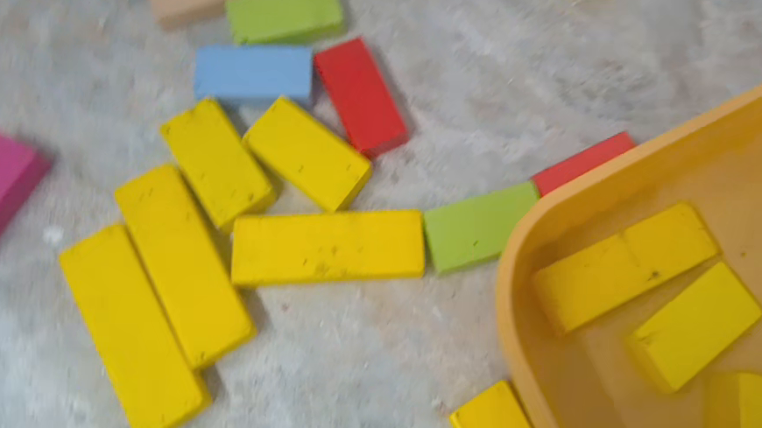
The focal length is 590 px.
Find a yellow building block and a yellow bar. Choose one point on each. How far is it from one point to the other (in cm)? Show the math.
Yellow building block: pixel (161, 388), depth: about 25.7 cm
Yellow bar: pixel (208, 314), depth: about 27.0 cm
Gap across the image: about 3.0 cm
Depth gap = 27.0 - 25.7 = 1.3 cm
Total distance = sqrt(gap across the image^2 + depth gap^2) = sqrt(3.0^2 + 1.3^2) = 3.3 cm
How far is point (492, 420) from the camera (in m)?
0.263
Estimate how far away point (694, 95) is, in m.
0.356
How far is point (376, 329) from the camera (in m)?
0.289
